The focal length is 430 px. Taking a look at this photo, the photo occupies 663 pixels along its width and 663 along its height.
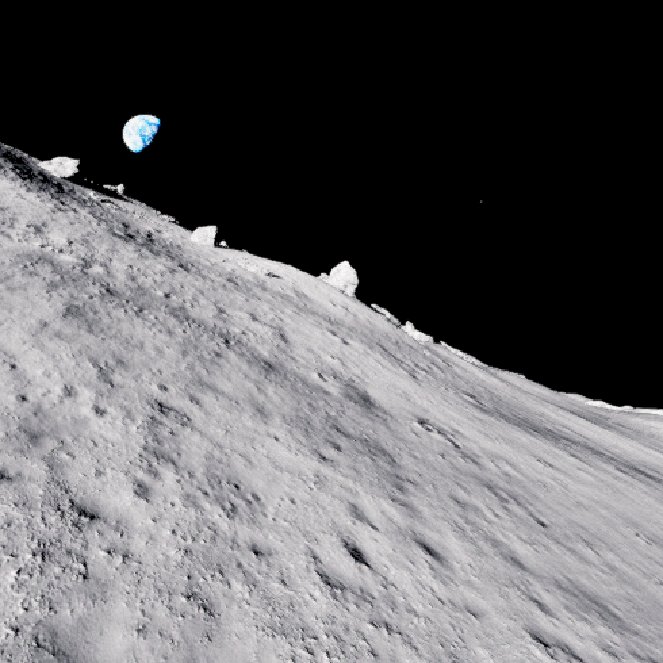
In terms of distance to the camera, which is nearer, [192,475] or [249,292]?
[192,475]

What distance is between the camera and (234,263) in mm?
39358

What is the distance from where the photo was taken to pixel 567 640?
839 cm

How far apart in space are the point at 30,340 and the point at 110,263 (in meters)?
11.6

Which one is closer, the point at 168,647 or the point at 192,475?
the point at 168,647

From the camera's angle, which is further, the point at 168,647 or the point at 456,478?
the point at 456,478

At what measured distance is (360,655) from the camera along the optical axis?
6354 mm

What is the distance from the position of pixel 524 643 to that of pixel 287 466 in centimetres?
563

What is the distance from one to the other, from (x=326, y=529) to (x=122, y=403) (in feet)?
17.9

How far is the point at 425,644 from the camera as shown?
700cm

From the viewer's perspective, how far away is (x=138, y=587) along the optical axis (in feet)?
19.6

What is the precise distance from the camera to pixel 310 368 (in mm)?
18693

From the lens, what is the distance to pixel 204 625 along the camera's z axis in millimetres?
5853

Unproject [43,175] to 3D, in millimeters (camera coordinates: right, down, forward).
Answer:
(-25996, -14184, 38825)

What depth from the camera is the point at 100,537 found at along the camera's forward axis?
650 centimetres

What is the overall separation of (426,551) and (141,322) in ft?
39.6

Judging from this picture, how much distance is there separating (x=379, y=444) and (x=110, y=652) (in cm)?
961

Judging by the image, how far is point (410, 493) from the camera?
11552mm

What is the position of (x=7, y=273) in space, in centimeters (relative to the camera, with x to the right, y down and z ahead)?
(-1112, -199, 1492)

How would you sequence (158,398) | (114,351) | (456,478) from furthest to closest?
(456,478) > (114,351) > (158,398)

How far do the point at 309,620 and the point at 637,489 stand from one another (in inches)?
832

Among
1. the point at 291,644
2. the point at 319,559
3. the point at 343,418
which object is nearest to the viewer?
the point at 291,644

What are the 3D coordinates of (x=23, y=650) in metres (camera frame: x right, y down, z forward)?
(-3.22, 3.33, 4.75)
